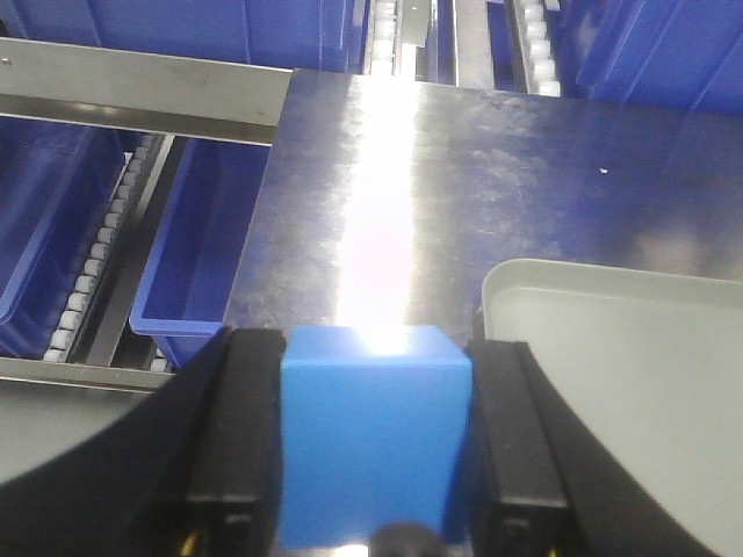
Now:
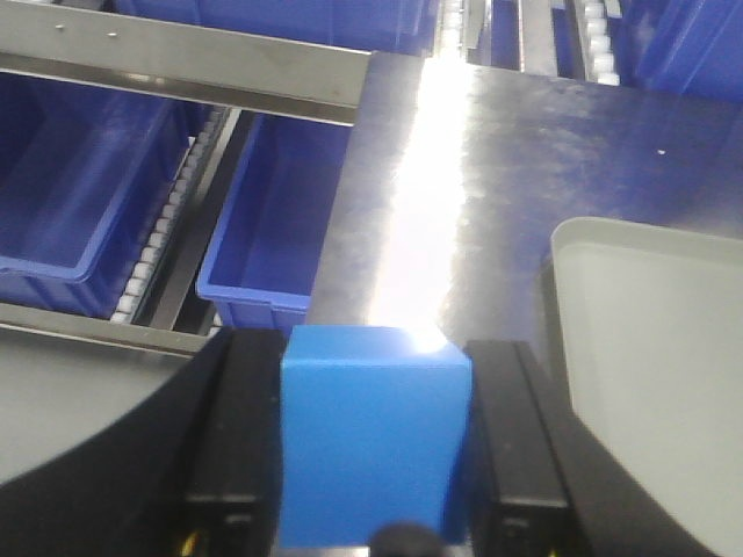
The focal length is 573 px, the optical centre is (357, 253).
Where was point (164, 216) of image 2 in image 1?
[99, 240]
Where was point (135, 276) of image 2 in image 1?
[69, 308]
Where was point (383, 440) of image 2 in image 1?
moved
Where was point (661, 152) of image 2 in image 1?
[603, 171]
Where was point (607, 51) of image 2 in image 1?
[548, 57]
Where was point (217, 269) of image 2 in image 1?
[154, 301]
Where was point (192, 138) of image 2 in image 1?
[128, 154]
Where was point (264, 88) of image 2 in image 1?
[181, 111]
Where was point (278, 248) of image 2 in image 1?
[224, 269]
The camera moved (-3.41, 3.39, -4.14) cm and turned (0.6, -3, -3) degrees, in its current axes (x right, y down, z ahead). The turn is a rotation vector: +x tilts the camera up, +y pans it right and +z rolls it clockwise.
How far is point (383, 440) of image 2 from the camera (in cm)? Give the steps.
Match in image 1: it moved, so can't triangulate
Depth by eye ~ 10.0 cm
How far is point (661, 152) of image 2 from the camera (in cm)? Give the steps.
Match in image 1: (603, 171)
Lens distortion: small
With the camera's turn undone = (603, 171) rotated by (-0.6, 3, 3) degrees = (643, 189)
Shift in y = 189 - 152 = 37 px
Pixels from centre = 189 - 253 = -64 px
Depth = (focal length * move down - pixels from centre * move ahead) / shift = (573 * 3.39 - (-64) * (-4.14)) / 37 = (1942.47 - 264.96) / 37 = 1677.51 / 37 = 45.3 cm
